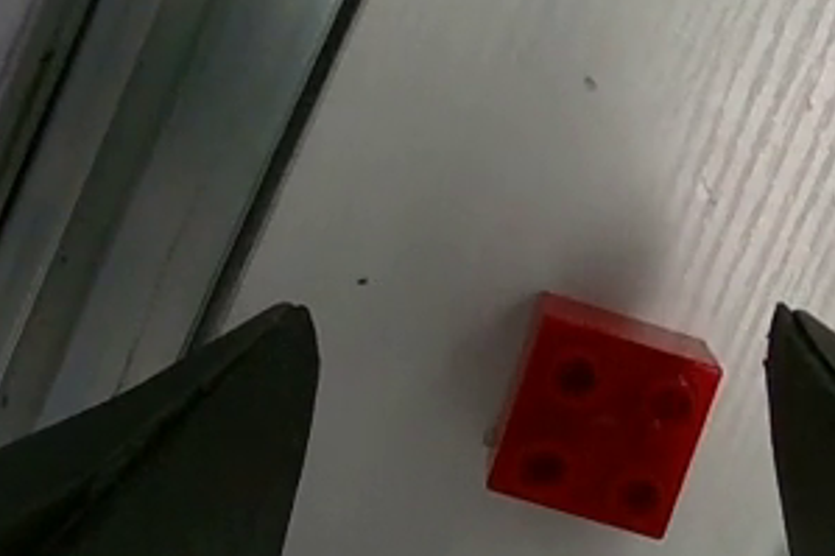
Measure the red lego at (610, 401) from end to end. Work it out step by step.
Actual span ≈ 3.4 cm
Edges: (576, 513), (635, 321)
Span in the image = √((635 - 576)² + (513 - 321)²) = 201 px
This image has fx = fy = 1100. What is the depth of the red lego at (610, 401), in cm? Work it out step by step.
Depth = focal length · actual span / span in the image = 1100 · 3.4 / 201 = 18.6 cm
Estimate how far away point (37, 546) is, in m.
0.076
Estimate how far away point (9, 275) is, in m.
0.190
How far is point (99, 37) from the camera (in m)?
0.186
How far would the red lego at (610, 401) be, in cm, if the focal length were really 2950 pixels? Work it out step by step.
Depth = focal length · actual span / span in the image = 2950 · 3.4 / 201 = 49.9 cm
